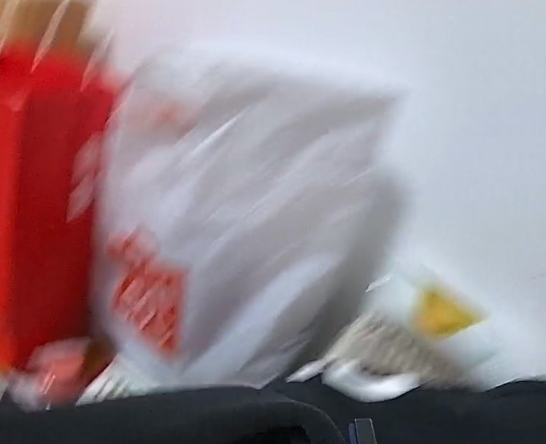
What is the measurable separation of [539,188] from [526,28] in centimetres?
12.8

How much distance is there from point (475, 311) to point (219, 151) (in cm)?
23.4

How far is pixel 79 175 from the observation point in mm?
333

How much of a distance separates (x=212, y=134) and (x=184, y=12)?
0.712ft

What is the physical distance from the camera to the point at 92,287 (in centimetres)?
37.3

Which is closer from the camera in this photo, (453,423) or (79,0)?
(453,423)

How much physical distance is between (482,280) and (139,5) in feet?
1.477

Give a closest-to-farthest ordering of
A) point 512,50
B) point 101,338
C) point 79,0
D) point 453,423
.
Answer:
1. point 453,423
2. point 512,50
3. point 101,338
4. point 79,0

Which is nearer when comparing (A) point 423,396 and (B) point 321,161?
(A) point 423,396

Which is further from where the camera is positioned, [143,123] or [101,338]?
[101,338]

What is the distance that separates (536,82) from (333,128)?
0.532 ft

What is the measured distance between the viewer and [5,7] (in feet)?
1.362

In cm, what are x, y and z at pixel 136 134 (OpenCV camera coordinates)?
(-9.0, -6.0, 28.3)

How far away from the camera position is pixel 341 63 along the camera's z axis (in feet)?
1.186

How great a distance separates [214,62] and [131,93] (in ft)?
0.184

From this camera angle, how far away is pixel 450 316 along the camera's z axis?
0.315m

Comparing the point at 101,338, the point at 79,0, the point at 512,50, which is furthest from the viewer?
the point at 79,0

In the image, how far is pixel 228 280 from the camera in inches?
13.39

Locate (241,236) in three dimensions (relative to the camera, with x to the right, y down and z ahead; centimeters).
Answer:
(-2.3, 1.1, 32.9)

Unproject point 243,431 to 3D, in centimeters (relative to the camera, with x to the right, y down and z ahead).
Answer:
(-0.8, 5.2, 10.3)

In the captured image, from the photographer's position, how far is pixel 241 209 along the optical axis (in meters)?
0.319

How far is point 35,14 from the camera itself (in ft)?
1.425

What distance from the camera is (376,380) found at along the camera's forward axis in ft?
0.939
